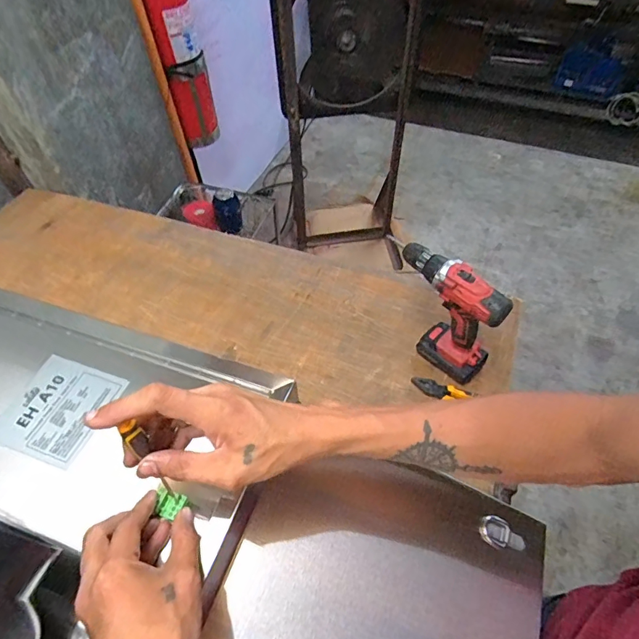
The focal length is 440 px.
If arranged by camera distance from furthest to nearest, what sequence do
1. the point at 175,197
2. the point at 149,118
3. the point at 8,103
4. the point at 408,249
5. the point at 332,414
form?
1. the point at 175,197
2. the point at 149,118
3. the point at 8,103
4. the point at 408,249
5. the point at 332,414

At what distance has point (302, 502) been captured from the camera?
57.4 centimetres

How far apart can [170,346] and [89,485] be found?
0.216m

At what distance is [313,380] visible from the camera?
2.513ft

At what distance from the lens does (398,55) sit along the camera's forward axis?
161.7 centimetres

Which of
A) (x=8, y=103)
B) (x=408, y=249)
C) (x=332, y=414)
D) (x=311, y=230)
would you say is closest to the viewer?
(x=332, y=414)

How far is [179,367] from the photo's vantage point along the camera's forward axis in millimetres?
502

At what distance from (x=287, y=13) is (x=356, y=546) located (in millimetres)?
1516

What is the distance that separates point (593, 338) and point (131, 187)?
1.835 m

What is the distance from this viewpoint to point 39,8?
0.976 metres

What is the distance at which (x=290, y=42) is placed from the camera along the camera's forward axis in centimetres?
144.9

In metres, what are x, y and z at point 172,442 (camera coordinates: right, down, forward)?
(-0.123, 0.104, 0.369)

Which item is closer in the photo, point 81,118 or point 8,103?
point 8,103

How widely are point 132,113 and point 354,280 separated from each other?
893mm

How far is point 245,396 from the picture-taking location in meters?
0.345

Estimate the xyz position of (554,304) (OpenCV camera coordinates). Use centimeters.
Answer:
(104.6, -6.6, 192.7)

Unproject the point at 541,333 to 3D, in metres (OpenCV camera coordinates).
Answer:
(0.936, 0.062, 1.820)

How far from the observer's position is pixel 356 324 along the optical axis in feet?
2.783

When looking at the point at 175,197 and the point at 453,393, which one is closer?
the point at 453,393

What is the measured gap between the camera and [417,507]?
0.613 meters

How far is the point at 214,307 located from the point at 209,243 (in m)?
0.194

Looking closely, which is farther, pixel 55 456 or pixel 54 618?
pixel 55 456

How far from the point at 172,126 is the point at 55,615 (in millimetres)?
1474
